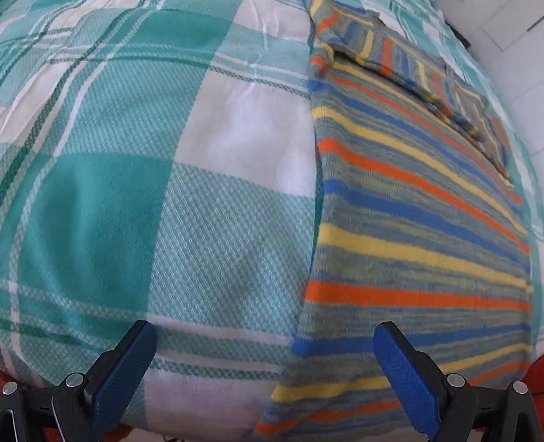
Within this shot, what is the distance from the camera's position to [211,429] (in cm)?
9.9

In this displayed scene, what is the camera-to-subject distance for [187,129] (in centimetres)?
12.9

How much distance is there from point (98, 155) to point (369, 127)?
0.172 meters

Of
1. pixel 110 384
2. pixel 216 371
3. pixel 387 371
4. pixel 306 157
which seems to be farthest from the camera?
pixel 306 157

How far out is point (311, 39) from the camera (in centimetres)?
20.6

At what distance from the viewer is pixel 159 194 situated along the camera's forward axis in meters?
0.114

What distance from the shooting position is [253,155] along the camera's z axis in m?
0.137

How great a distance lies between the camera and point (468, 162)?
0.225m

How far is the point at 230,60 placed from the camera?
0.530ft

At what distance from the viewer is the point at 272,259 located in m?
0.123

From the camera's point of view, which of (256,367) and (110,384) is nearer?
(110,384)

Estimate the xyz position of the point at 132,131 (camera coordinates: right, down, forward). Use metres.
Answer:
(-0.071, -0.048, 0.119)

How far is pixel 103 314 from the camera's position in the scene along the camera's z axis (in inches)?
3.67

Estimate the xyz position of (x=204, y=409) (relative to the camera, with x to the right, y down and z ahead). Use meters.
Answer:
(-0.032, 0.088, 0.099)

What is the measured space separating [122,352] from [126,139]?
3.95 inches

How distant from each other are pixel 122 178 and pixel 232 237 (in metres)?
0.060

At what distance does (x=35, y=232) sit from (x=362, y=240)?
0.167 m

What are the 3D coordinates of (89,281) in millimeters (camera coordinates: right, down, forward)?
(-79, 25, 94)

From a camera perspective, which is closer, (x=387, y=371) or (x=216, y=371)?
(x=387, y=371)

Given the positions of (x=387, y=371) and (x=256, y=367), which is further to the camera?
(x=256, y=367)

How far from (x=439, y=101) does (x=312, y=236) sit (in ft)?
0.788

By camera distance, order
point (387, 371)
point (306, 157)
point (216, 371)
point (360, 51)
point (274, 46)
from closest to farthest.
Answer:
1. point (387, 371)
2. point (216, 371)
3. point (306, 157)
4. point (274, 46)
5. point (360, 51)

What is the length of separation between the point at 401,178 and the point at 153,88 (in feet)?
0.551
